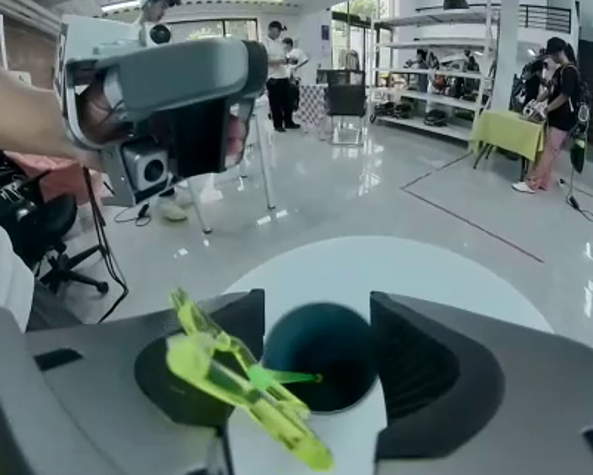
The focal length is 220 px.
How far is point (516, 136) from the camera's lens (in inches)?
57.53

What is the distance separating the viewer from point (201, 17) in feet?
11.432

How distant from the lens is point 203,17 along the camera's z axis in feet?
11.461

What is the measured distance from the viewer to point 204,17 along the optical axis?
349.9 centimetres

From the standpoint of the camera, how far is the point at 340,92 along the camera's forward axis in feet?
8.233

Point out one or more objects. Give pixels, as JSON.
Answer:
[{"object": "yellow-green star stick", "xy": [235, 376]}, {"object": "dark teal cup", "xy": [329, 357]}]

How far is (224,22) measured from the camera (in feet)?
12.463

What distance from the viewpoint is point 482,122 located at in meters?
1.736

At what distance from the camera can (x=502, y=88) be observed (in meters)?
2.032
